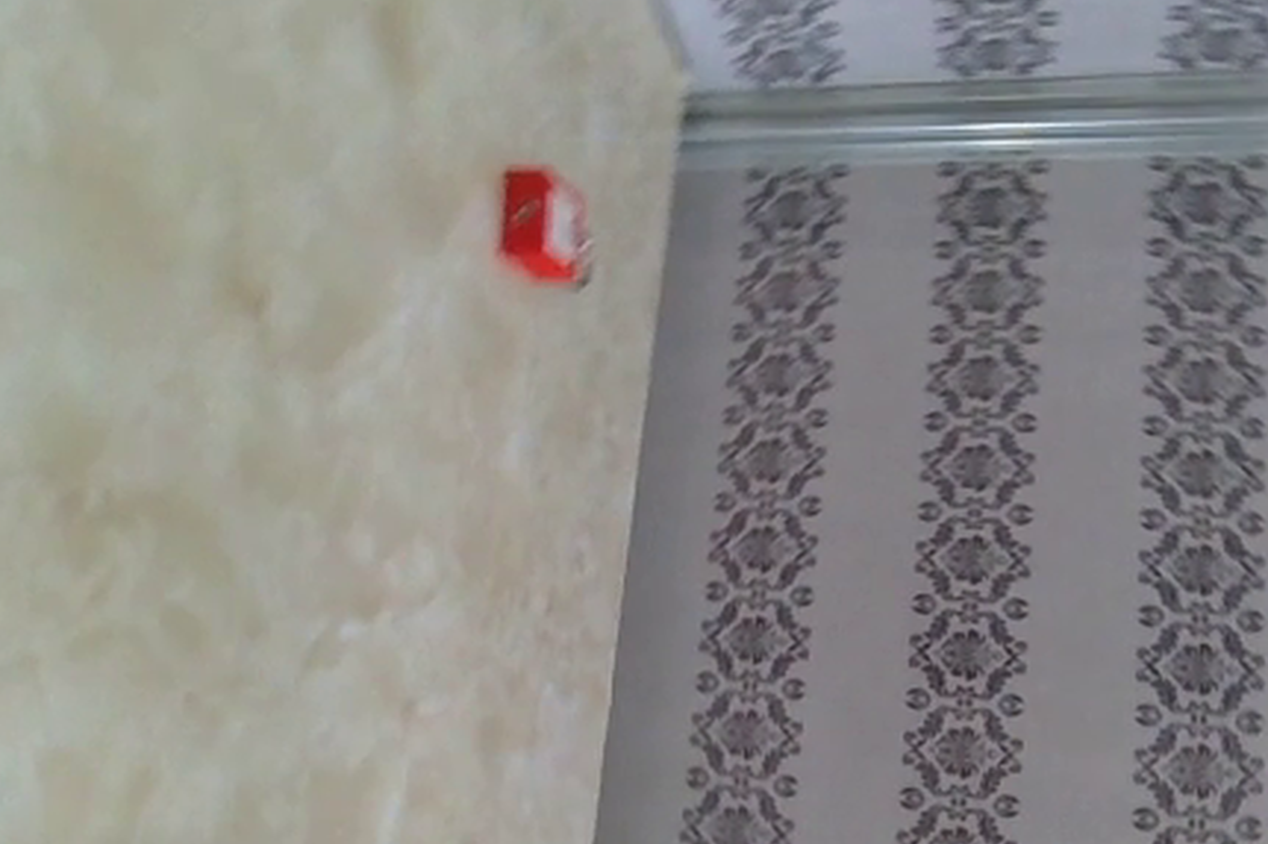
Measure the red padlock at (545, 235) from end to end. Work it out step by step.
Physical size ≈ 4.8 cm
Opposite edges: (545, 169), (545, 280)
Size in pixels = 280 - 169 = 111 px
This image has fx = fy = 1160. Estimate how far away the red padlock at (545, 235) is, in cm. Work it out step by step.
Depth = focal length · physical size / size in pixels = 1160 · 4.8 / 111 = 50.2 cm
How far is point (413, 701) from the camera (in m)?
0.444
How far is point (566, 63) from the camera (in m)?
0.562
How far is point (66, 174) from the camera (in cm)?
26.5
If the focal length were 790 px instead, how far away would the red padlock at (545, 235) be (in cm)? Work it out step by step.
Depth = focal length · physical size / size in pixels = 790 · 4.8 / 111 = 34.2 cm
